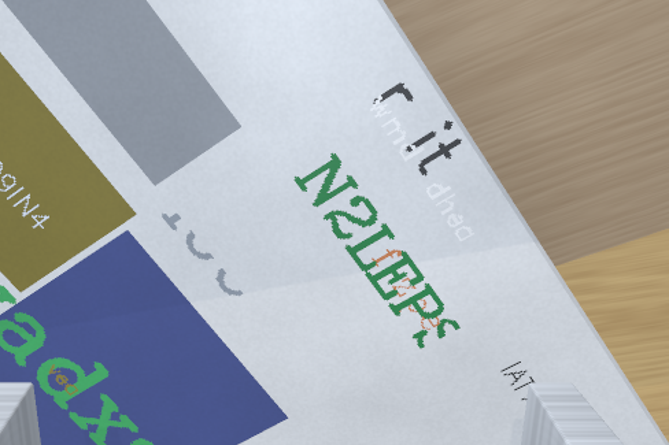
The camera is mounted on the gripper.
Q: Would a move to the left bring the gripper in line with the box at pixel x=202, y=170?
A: yes
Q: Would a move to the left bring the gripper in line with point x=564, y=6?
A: no
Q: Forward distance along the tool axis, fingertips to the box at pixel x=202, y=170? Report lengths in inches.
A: roughly 0.7 inches
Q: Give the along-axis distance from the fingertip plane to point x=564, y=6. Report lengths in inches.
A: roughly 3.8 inches
